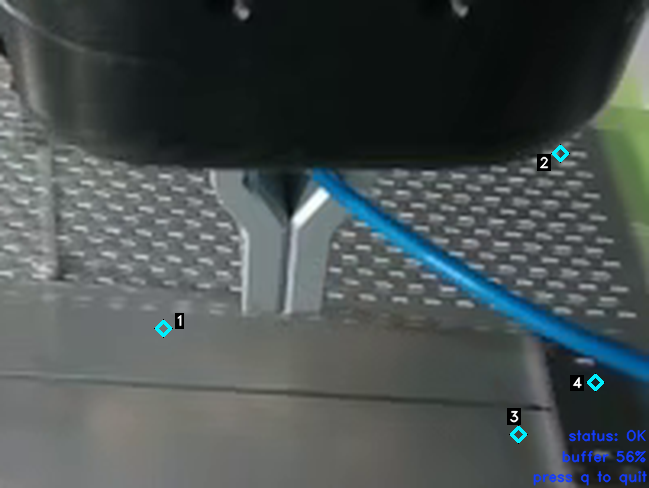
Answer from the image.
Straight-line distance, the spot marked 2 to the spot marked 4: 19.9 centimeters.
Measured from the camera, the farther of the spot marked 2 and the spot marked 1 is the spot marked 2.
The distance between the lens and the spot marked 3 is 56.2 centimeters.
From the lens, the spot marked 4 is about 58.9 centimeters away.
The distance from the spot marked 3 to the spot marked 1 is 20.7 centimeters.
